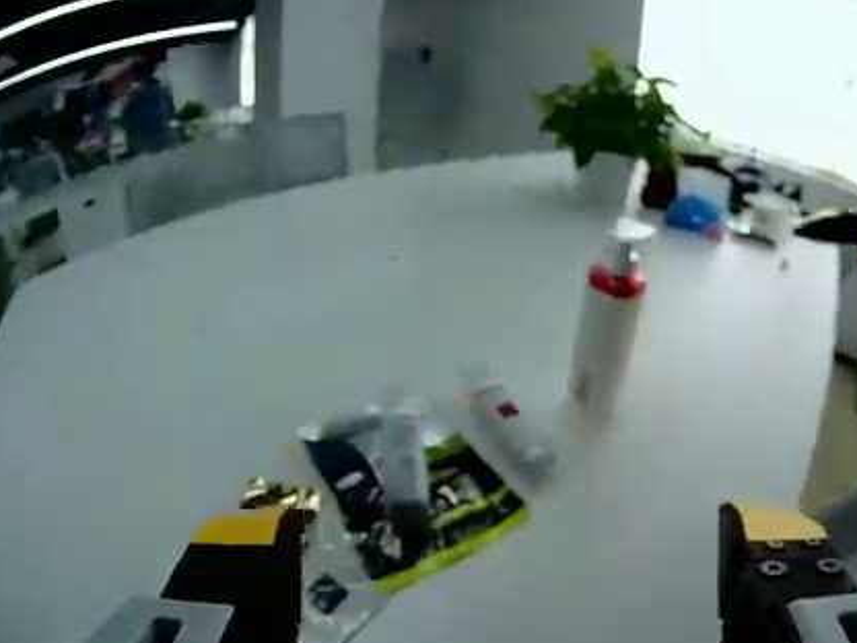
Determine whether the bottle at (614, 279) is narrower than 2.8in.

yes

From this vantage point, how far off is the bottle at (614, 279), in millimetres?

305

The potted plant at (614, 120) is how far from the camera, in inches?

34.1

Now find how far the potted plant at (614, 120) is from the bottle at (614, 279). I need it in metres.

0.720

